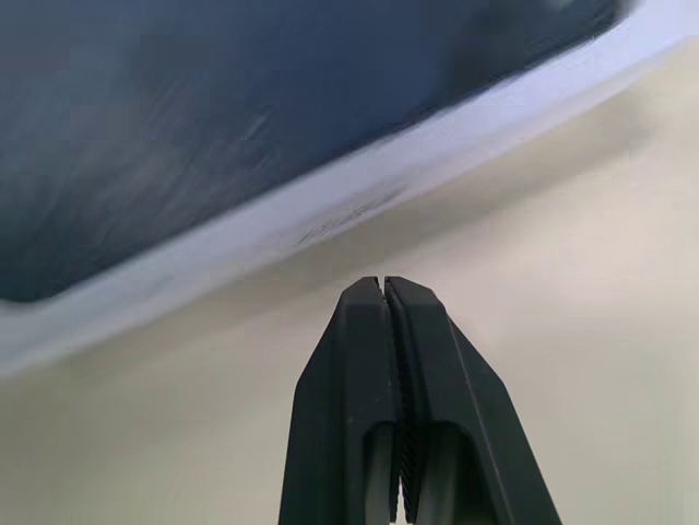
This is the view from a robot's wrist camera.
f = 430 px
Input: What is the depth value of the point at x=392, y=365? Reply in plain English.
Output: The point at x=392, y=365 is at a depth of 6.9 centimetres.
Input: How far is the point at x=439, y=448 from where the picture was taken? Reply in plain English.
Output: From where the picture was taken, the point at x=439, y=448 is about 6.0 centimetres away.
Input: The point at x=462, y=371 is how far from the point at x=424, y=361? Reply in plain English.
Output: The distance from the point at x=424, y=361 to the point at x=462, y=371 is 0.6 centimetres.
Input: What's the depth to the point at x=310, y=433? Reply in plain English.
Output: Relative to the camera, the point at x=310, y=433 sits at a depth of 6.0 centimetres.
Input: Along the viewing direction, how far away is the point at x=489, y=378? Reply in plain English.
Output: Looking through the camera, the point at x=489, y=378 is about 6.8 centimetres away.
